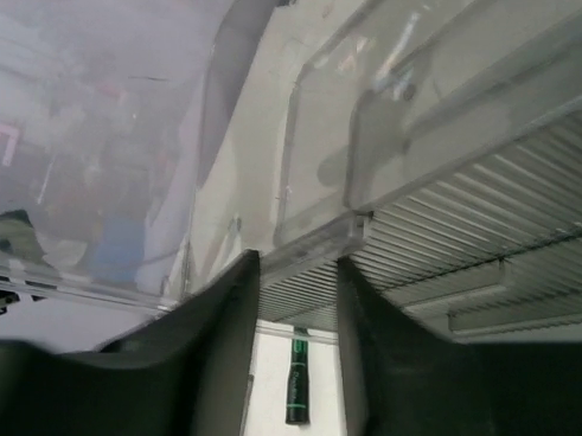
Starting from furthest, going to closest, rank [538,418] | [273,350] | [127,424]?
[273,350] > [127,424] > [538,418]

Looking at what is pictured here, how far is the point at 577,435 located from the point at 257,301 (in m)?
0.115

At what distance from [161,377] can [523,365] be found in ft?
0.134

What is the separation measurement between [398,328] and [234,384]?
0.040 meters

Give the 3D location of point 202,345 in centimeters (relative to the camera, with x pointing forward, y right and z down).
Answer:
(7.7, -1.4, 2.1)

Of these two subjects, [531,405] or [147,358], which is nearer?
[531,405]

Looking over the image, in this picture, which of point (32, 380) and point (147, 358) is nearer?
point (32, 380)

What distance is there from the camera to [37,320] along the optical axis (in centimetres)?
94.9

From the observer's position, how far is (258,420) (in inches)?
17.84

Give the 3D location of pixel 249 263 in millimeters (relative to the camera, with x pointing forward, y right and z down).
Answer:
(131, -11, 13)

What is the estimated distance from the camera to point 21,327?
0.936m

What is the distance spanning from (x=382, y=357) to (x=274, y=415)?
0.410 m

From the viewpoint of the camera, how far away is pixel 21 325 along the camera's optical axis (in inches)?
36.84

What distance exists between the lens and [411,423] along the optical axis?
0.051 m

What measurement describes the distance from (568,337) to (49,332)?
98.3 centimetres

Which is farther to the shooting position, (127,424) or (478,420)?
(127,424)

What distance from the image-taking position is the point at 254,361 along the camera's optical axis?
1.669 ft

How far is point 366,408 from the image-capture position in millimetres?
67

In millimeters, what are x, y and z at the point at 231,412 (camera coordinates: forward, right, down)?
(100, -12, 42)

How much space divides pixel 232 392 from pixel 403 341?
43 mm

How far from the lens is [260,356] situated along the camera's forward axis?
502mm

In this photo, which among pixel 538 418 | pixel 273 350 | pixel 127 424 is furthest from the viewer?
pixel 273 350

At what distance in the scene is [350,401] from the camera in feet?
0.311
